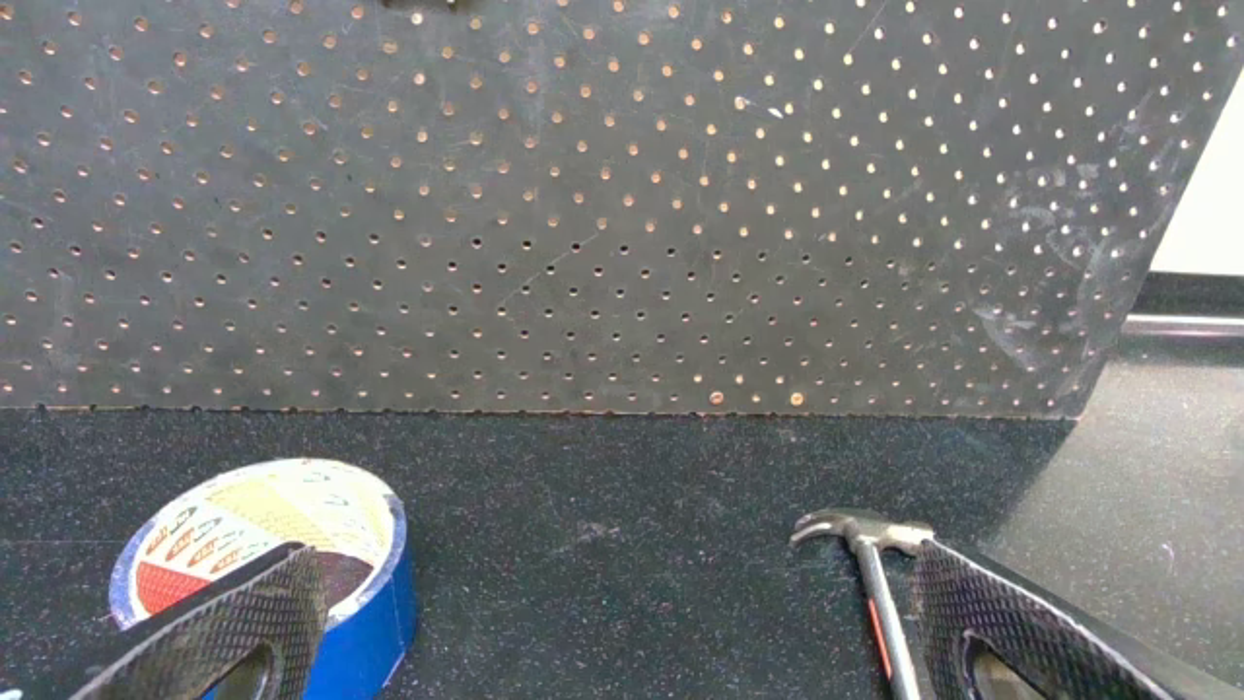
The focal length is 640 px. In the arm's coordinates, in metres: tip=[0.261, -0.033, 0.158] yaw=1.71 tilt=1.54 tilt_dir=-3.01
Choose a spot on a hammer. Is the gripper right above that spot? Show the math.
Hammer: pixel (879, 572)
Going straight down, the gripper lands: below the picture
Offset right in the picture ~ 0.129 m
Offset up in the picture ~ 0.126 m
Picture right, in the arm's axes = (cos(yaw), sin(yaw)) = (cos(1.71), sin(1.71)) = (-0.139, 0.990)
Picture up, in the arm's axes = (-sin(yaw), cos(yaw)) = (-0.990, -0.139)
Move = offset right * picture right + offset up * picture up = 0.129 * (-0.139, 0.990) + 0.126 * (-0.990, -0.139) = (-0.143, 0.110) m
Target = tip + move = (0.261, -0.033) + (-0.143, 0.110) = (0.118, 0.077) m
Distance to move = sqrt((-0.143)**2 + 0.110**2) = 0.180 m
Lined up (within 0.02 m)? 0.180 >= 0.02, so no
